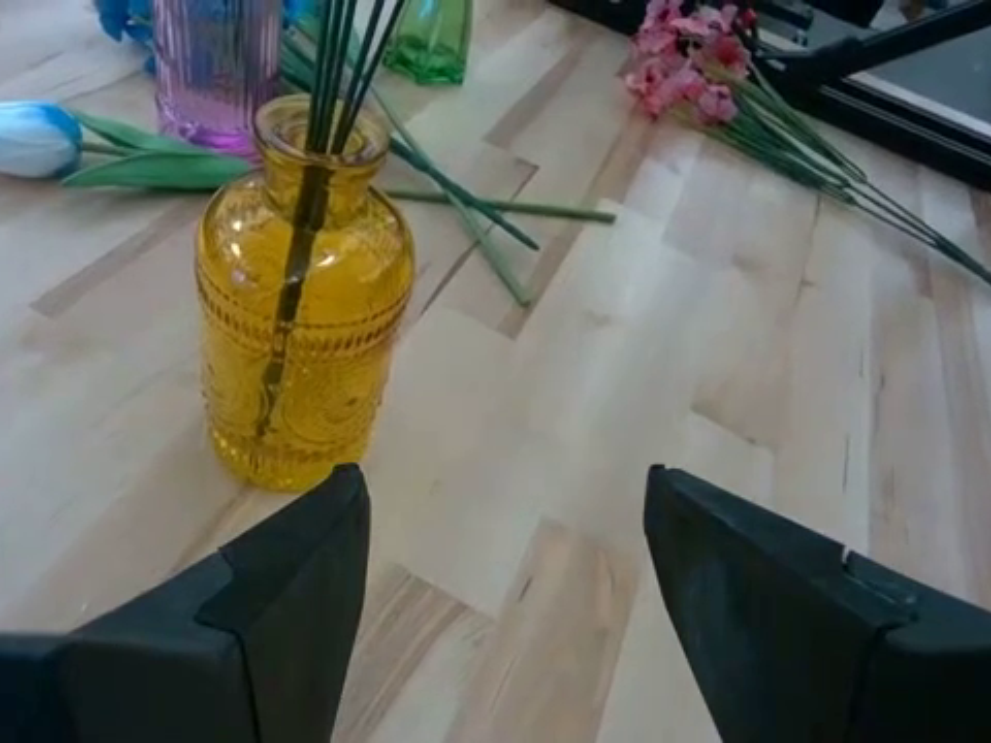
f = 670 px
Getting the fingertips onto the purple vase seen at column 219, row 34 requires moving 5 inches to the left, 4 inches up and 10 inches forward.
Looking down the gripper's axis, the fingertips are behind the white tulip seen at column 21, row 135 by 8 inches.
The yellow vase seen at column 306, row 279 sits 4 inches from the gripper's fingertips.
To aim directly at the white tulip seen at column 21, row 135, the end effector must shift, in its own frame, up.
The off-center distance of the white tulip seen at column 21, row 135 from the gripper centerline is 8 inches to the left.
